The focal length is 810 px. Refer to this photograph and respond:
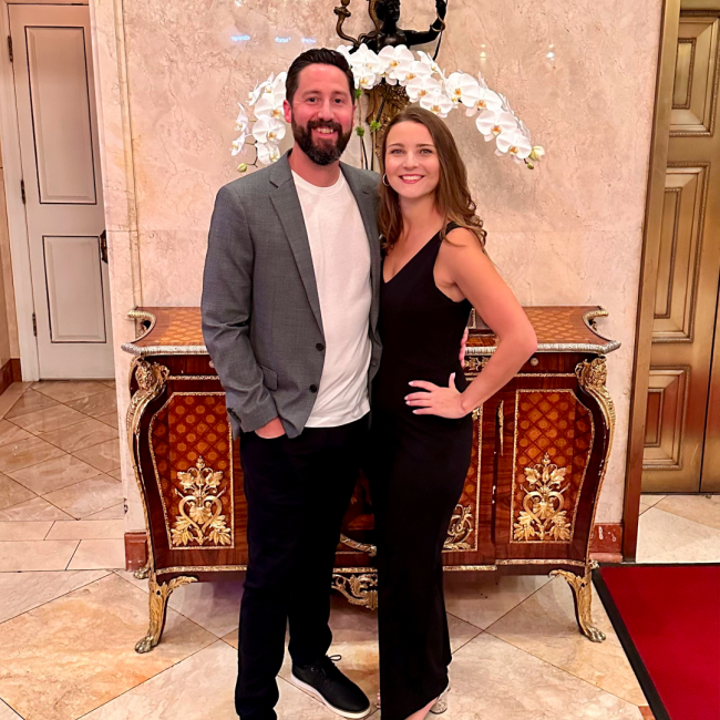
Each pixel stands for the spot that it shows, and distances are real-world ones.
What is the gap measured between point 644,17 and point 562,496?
1630mm

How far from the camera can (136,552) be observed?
10.1 ft

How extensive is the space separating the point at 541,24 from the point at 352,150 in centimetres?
76

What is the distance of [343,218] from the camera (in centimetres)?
197

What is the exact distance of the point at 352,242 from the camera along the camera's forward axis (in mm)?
1967

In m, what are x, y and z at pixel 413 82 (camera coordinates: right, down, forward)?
(0.16, -0.82, 2.40)

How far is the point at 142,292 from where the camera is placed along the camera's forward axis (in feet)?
9.46

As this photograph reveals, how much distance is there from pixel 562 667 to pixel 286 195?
1.68 meters

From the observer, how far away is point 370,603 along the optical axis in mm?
2637

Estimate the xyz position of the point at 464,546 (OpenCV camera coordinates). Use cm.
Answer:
(34, 60, 262)

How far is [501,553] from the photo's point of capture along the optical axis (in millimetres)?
2648

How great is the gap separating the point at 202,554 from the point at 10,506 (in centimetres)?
147

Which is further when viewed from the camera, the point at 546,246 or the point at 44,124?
the point at 44,124

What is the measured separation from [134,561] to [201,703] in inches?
33.8

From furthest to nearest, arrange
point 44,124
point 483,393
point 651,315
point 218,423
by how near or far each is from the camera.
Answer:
point 44,124 → point 651,315 → point 218,423 → point 483,393

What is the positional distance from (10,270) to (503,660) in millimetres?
4241

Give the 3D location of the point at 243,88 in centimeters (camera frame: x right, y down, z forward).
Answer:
(-39, -91, 274)

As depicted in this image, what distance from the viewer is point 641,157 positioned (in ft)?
9.34

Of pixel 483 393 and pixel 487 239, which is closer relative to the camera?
pixel 483 393

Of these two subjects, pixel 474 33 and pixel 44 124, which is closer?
pixel 474 33

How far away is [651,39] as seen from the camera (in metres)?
2.76

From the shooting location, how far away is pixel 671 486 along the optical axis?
374cm

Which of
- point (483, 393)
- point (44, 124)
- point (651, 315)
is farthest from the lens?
point (44, 124)
